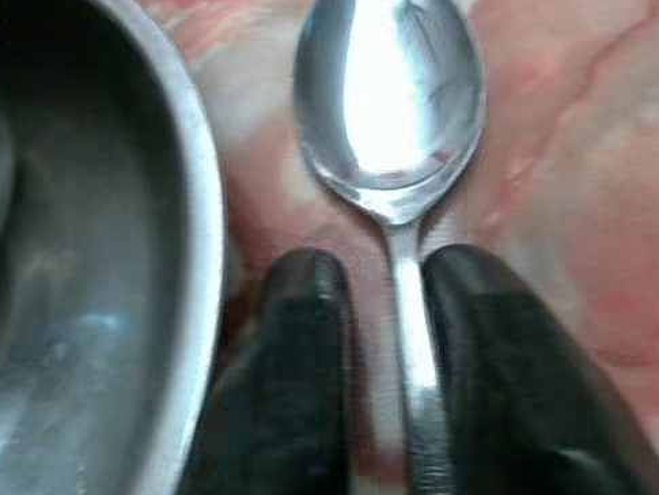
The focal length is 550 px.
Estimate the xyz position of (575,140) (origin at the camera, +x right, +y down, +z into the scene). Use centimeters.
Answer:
(5.2, -2.2, 11.8)

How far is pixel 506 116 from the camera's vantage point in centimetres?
12.1

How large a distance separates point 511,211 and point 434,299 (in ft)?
0.096

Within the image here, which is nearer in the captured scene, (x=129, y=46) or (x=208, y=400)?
(x=208, y=400)

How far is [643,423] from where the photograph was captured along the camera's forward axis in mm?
93

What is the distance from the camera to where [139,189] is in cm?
11.1

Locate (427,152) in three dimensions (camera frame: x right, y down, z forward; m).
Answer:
(0.021, -0.020, 0.118)

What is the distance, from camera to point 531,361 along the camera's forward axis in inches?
2.57

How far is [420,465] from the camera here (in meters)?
0.087

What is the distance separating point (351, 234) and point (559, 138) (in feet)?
0.161

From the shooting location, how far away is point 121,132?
0.116 metres

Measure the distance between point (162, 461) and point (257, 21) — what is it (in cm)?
12.2

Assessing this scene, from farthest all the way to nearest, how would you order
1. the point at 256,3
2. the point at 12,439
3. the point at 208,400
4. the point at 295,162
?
the point at 256,3 > the point at 295,162 > the point at 12,439 > the point at 208,400

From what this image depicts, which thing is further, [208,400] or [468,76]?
[468,76]

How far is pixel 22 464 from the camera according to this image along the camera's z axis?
99 mm

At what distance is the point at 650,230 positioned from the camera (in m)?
0.107

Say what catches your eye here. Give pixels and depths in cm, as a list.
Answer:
- spoon [392, 80]: 12.3 cm

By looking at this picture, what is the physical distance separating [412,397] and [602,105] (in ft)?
0.254
